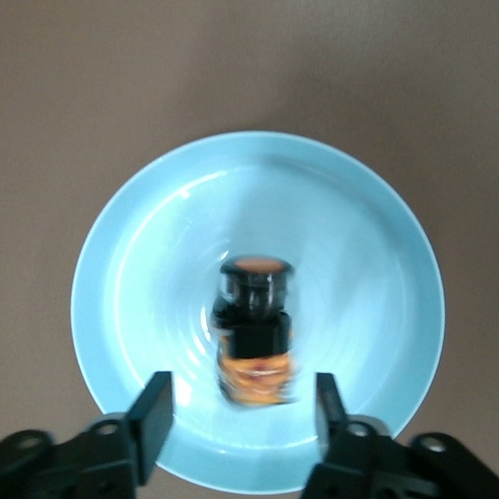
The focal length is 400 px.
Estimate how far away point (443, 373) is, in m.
0.223
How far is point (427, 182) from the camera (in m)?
0.209
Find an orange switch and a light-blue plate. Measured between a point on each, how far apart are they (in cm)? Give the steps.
Orange switch: pixel (255, 333), depth ≈ 19.4 cm
Light-blue plate: pixel (369, 250), depth ≈ 20.4 cm
Gap in the image plane ≈ 7.0 cm
Depth gap = 20.4 − 19.4 = 1.0 cm
Straight-line distance = √(gap in the image plane² + depth gap²) = √(7.0² + 1.0²) = 7.1 cm
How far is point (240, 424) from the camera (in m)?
0.220
